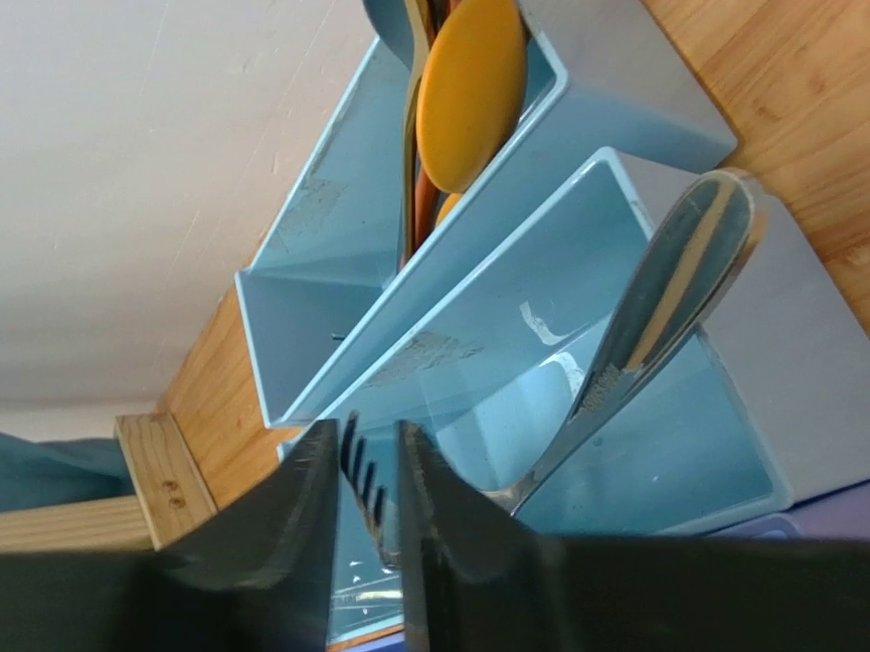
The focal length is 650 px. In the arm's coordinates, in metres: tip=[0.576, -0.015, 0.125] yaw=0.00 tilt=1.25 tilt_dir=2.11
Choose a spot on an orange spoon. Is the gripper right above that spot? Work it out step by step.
Orange spoon: at (472, 75)
Going straight down, the gripper lands at: (632, 424)
Offset right in the picture ~ 0.027 m (measured parallel to the ground, though from here the point appears left of the landing spot)
Offset up in the picture ~ 0.077 m
Picture right, in the arm's axes = (cos(yaw), sin(yaw)) = (cos(0.00), sin(0.00)) = (1.000, 0.000)
Picture up, in the arm's axes = (-sin(yaw), cos(yaw)) = (0.000, 1.000)
Move = offset right * picture right + offset up * picture up = 0.027 * (1.000, 0.000) + 0.077 * (0.000, 1.000) = (0.027, 0.077) m
Target = tip + move = (0.576, -0.015) + (0.027, 0.077) = (0.603, 0.062) m
Distance to move = sqrt(0.027**2 + 0.077**2) = 0.082 m
Lined up (within 0.02 m)? 0.082 >= 0.02, so no
